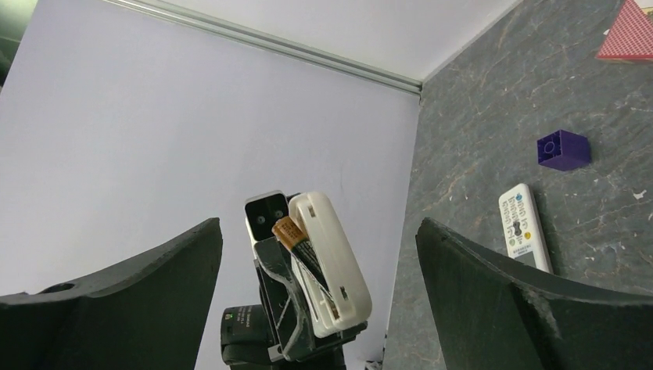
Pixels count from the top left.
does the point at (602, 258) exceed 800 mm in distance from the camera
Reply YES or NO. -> NO.
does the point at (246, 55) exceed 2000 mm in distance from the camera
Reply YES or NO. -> NO.
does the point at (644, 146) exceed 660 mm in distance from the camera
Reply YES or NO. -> NO.
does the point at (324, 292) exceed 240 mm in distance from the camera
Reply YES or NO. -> NO.
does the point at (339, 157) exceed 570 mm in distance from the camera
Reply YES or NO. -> YES.
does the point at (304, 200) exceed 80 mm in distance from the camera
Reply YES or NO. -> YES.
